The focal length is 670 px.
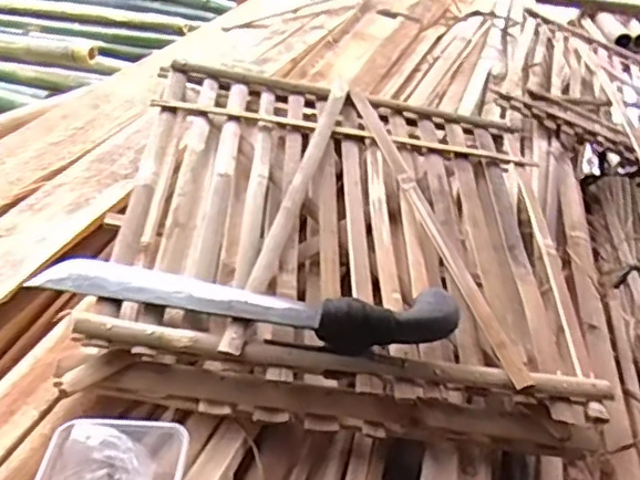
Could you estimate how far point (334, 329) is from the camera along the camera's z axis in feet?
2.003

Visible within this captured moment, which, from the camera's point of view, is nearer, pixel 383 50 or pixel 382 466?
pixel 382 466

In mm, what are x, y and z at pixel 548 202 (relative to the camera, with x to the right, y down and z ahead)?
(325, -53, 960)

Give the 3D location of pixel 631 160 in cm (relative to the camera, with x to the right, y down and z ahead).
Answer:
(52.7, -13.4, 114.1)

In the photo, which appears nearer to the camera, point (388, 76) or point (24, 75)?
point (388, 76)

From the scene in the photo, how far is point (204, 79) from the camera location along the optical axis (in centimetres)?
91.4

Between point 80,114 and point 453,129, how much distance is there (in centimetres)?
53.1

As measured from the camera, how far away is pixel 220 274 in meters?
0.694

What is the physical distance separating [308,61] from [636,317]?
705 millimetres

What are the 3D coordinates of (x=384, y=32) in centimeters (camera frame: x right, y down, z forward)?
(11.9, -38.2, 124.0)

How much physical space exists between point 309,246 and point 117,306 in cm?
23.1

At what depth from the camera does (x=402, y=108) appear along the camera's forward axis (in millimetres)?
959

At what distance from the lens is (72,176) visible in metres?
0.848

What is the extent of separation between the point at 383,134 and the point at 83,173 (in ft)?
1.264

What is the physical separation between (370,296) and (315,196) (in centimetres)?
15.5

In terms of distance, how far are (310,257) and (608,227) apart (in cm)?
56.1

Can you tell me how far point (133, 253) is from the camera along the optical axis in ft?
2.186

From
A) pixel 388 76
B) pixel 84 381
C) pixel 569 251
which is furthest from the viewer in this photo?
pixel 388 76

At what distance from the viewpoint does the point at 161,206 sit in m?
0.722

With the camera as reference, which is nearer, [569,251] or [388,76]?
[569,251]

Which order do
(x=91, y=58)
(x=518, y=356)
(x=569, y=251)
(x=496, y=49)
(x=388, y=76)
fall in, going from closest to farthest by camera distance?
(x=518, y=356), (x=569, y=251), (x=388, y=76), (x=496, y=49), (x=91, y=58)

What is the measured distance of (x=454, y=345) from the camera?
676mm

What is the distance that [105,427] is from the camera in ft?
1.720
